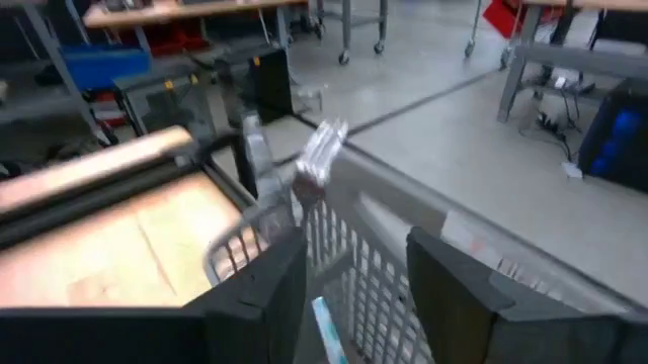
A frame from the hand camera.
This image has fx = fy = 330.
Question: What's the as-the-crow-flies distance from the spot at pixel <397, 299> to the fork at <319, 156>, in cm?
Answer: About 10.4 centimeters.

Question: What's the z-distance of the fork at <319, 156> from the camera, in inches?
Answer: Close to 8.8 inches.

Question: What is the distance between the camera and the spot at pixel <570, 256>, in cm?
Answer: 135.6 centimeters, roughly.

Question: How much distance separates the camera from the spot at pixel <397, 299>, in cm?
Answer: That's 19.4 centimeters.

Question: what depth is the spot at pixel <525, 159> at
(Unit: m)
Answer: 1.960 meters.

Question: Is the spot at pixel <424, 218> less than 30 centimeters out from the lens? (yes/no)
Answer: Yes.

